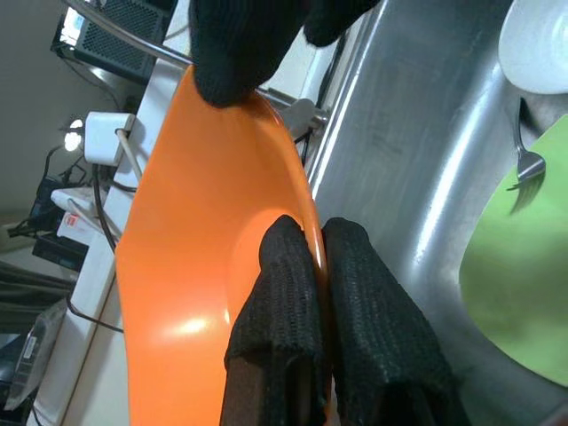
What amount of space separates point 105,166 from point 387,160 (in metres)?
0.361

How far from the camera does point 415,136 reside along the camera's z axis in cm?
44.1

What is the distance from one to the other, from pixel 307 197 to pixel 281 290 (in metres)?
0.032

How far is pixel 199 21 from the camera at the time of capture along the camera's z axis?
96mm

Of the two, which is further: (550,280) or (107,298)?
(107,298)

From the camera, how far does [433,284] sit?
40.3 centimetres

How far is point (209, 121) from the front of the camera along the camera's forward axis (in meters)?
0.176

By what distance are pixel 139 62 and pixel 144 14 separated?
0.220 feet

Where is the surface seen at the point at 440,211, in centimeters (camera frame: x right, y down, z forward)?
(18.5, -0.7, 42.8)

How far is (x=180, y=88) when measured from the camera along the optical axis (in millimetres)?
171

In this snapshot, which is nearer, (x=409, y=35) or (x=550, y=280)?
(x=550, y=280)

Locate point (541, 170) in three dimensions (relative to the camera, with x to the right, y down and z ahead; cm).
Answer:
(22.3, -4.2, 31.0)

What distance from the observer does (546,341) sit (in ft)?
0.866

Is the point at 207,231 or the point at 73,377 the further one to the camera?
the point at 73,377

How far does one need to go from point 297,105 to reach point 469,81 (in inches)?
8.39

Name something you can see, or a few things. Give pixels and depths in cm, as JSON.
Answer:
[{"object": "fork", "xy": [525, 151], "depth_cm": 34.1}]

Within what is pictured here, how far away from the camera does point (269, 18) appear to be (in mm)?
90

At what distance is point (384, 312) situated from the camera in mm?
63
